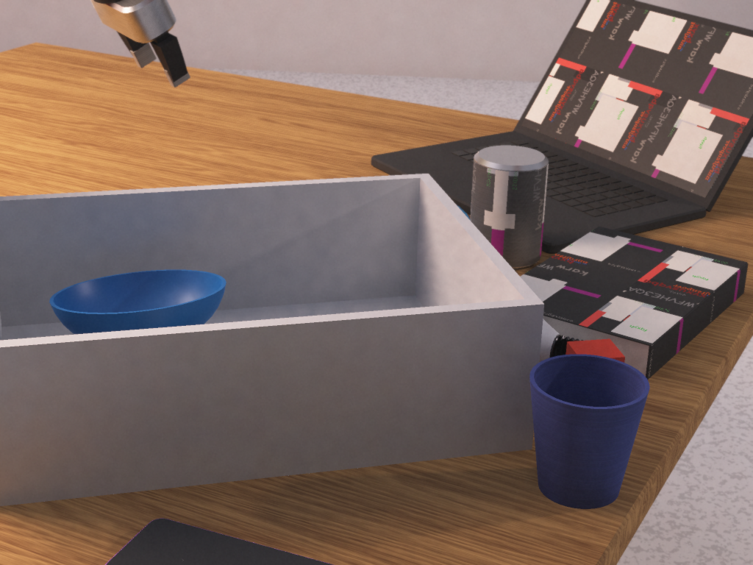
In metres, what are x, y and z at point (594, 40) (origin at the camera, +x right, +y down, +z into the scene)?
(0.279, -0.310, 1.683)

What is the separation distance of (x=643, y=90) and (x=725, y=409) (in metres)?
0.956

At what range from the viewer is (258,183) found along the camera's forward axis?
3.842ft

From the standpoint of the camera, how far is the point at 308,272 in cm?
120.8

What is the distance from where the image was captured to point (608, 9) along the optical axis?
168.6cm

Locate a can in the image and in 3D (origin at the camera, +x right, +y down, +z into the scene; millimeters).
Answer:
(510, 201), at (131, -79, 1282)

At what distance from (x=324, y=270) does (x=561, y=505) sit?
380 millimetres

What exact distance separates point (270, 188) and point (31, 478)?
1.225 ft

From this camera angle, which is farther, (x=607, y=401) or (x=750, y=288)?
(x=750, y=288)

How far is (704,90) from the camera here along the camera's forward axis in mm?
1529

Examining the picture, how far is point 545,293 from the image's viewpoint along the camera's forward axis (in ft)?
3.880

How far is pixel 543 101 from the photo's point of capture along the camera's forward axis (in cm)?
170.8

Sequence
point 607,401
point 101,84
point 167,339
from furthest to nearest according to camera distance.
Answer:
point 101,84 → point 607,401 → point 167,339

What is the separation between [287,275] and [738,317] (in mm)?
422

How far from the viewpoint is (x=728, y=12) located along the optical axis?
4.400m

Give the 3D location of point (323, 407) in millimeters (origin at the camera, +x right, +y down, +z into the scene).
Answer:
(-37, 88, 932)

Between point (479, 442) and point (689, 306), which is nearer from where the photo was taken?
point (479, 442)

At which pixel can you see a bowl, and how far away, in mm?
(139,298), 1114 mm

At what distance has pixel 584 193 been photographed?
149.8cm
